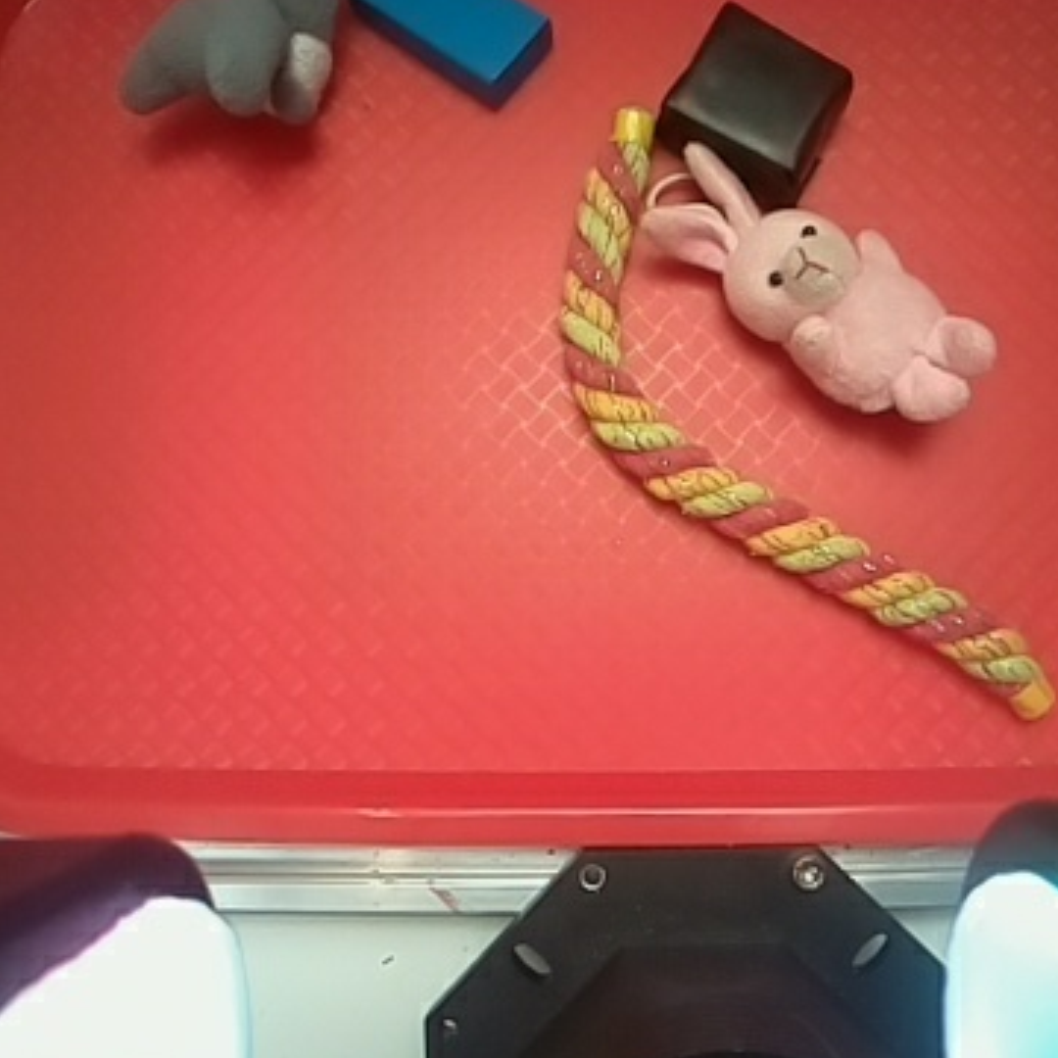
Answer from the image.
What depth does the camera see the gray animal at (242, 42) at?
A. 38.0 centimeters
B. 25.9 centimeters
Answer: B
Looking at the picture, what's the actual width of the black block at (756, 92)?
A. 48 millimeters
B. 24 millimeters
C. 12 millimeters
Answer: A
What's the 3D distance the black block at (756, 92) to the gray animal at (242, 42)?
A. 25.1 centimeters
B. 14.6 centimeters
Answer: B
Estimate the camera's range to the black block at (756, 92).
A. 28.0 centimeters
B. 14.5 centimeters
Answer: A
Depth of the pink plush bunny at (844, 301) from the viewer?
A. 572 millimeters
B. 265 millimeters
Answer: B
